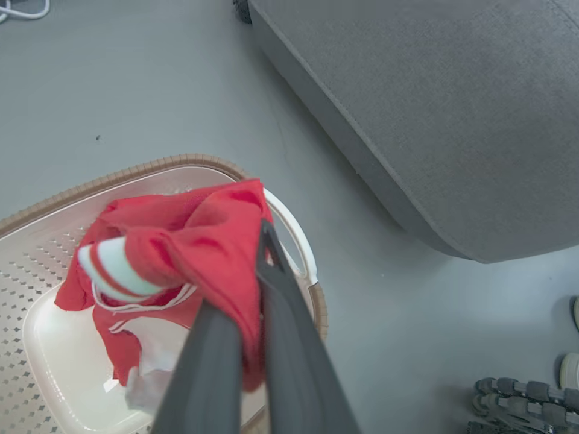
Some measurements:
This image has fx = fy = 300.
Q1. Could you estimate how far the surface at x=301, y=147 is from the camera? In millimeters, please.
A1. 524 mm

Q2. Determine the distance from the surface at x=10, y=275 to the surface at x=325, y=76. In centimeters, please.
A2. 42.3 cm

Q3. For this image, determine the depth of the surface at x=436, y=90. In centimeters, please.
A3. 30.6 cm

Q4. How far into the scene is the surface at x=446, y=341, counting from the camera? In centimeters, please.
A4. 47.8 cm

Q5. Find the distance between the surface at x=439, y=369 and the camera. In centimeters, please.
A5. 45.8 cm

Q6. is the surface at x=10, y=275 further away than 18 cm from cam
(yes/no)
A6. yes

